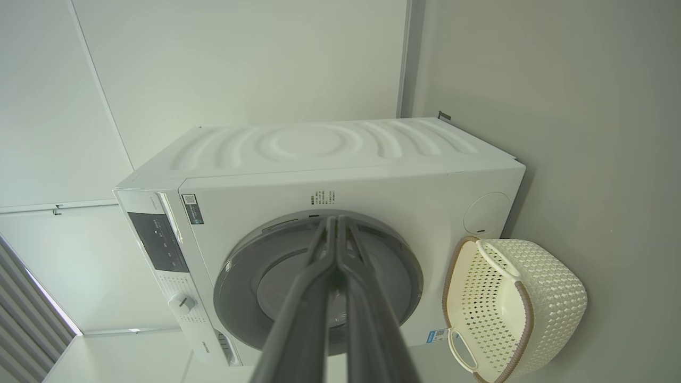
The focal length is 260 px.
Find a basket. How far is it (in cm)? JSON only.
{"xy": [554, 297], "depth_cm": 41.2}
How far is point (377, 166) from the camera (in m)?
0.52
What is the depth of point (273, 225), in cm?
48.5
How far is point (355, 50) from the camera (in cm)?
94.7
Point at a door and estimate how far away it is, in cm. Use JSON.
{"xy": [240, 287], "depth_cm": 56.4}
